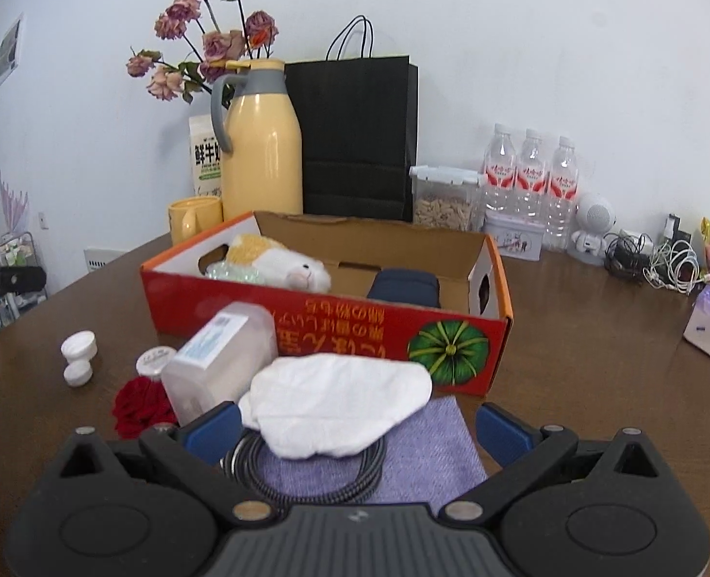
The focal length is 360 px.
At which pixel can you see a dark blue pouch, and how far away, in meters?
[405, 285], 0.361 meters

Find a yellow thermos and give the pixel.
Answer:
(262,144)

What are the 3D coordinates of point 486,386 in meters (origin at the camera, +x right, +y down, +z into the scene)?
(0.101, 0.074, 0.258)

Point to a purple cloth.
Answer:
(427, 455)

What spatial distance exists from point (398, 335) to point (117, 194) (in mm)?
1164

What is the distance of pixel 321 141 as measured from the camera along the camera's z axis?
639 mm

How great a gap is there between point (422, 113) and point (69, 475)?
29.51 inches

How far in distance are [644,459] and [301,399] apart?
18.0 centimetres

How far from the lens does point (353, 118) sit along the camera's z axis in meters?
0.60

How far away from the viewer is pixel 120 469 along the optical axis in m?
0.06

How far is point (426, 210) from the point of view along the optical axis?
60.6 centimetres

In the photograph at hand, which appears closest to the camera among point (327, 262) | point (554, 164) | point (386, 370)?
point (386, 370)

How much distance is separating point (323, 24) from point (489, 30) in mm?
344

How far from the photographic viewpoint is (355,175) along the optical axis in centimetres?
63.8

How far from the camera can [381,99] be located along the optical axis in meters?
0.57

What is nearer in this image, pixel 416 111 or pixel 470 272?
pixel 470 272

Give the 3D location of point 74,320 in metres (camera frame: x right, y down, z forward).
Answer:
(-0.362, 0.031, 0.361)

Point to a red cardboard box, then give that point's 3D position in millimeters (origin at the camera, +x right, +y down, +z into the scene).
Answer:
(340, 321), at (-11, 25, 267)

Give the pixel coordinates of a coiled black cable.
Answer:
(311, 479)

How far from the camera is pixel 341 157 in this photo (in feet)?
2.09

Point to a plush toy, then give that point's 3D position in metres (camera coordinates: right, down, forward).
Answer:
(282, 263), at (-0.073, -0.025, 0.360)

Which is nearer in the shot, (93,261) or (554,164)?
(554,164)

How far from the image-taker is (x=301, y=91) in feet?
2.02
